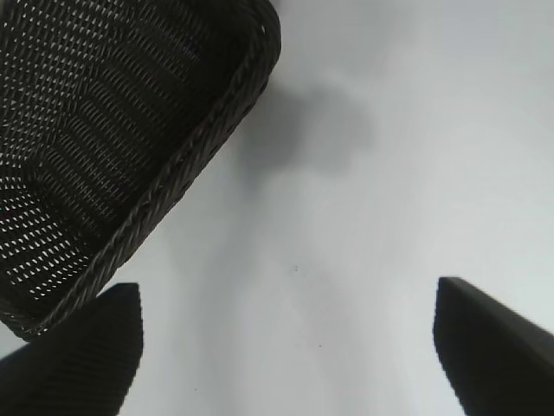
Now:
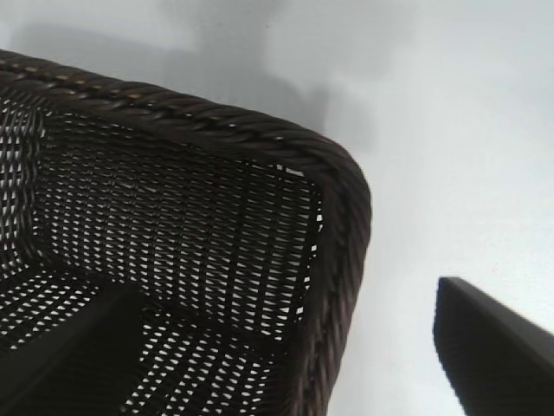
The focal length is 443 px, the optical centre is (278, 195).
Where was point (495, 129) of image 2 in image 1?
[495, 130]
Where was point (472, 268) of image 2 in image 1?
[472, 270]
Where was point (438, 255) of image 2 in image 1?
[438, 257]
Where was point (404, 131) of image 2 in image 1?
[403, 132]
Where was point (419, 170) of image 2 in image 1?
[418, 171]
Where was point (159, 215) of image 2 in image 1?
moved
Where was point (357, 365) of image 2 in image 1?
[357, 368]
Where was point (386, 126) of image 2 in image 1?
[385, 126]
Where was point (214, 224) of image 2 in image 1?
moved
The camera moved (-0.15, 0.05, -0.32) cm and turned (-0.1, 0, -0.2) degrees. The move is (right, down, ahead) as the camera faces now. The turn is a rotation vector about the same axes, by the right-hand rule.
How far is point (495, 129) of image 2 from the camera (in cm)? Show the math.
In image 1: (495, 130)
Lens distortion: small
Without the rotation = (495, 130) rotated by (0.1, 0, 0.2) degrees = (495, 130)
Disparity in y = 130 − 129 = 1 px, too small to triangulate
Depth by eye ≈ 30.4 cm
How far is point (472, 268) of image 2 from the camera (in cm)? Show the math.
In image 1: (472, 270)
Lens distortion: small
Without the rotation = (472, 270) rotated by (0.1, 0, 0.2) degrees = (472, 270)
Disparity in y = 270 − 268 = 2 px, too small to triangulate
Depth by eye ≈ 31.5 cm
